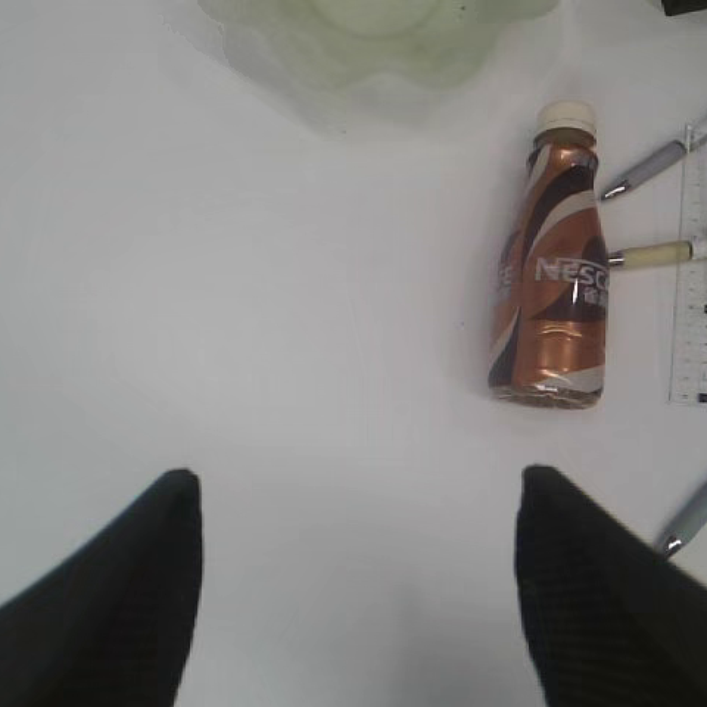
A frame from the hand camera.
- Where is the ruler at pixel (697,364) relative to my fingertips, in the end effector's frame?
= right 190 mm, down 91 mm and forward 272 mm
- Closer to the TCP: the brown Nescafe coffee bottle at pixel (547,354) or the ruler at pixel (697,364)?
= brown Nescafe coffee bottle
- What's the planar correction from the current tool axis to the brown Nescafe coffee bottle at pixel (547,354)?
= right 93 mm and down 64 mm
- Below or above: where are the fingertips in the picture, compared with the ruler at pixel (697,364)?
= below
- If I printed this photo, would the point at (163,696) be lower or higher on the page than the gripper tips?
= lower
